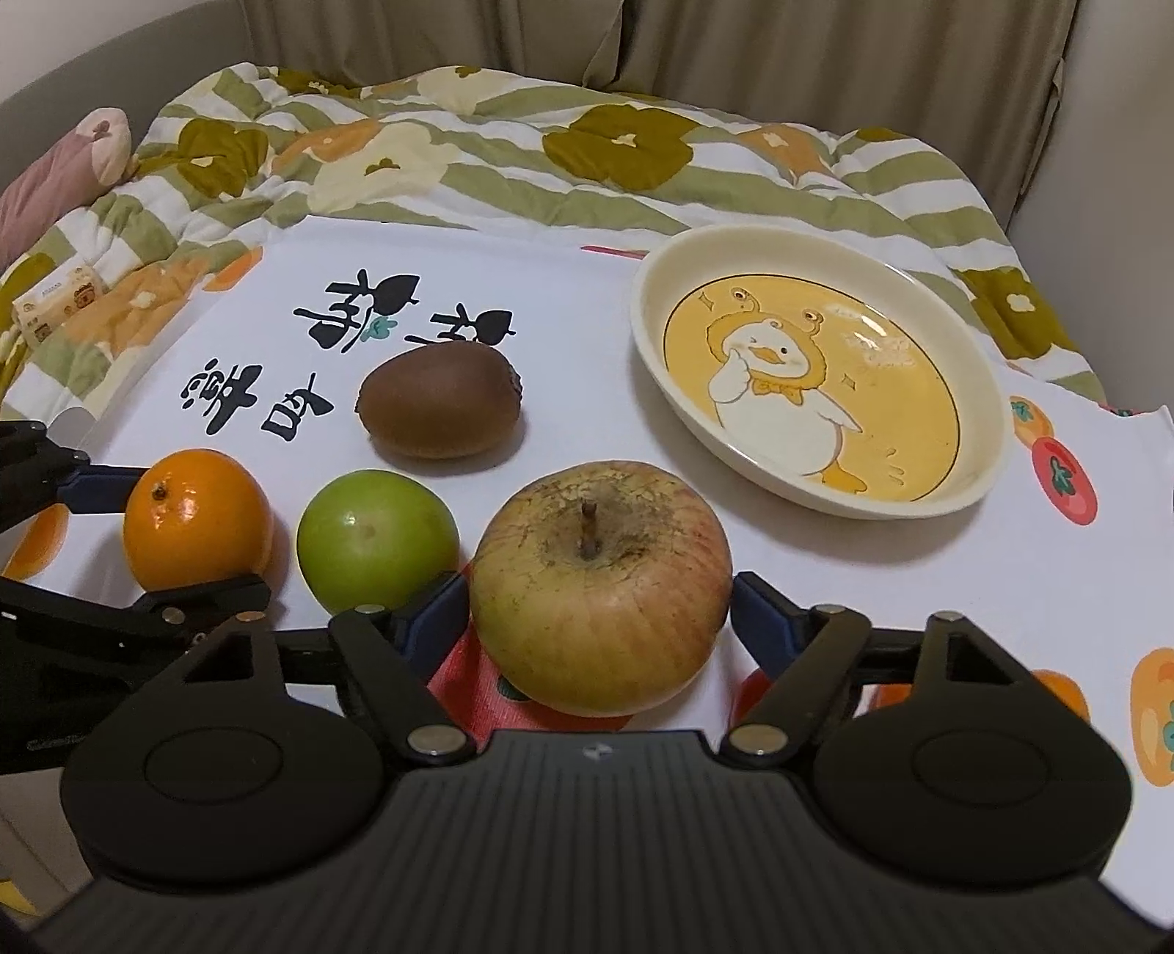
Prompt: How far does the flowered quilt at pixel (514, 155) lie from the point of view of this shot?
Response: 780 millimetres

Prompt: How far does the big yellow-red apple lie from the point of view of this shot?
Response: 120 millimetres

Prompt: How wide should I open the fingers to get around the big yellow-red apple?
Response: 61 millimetres

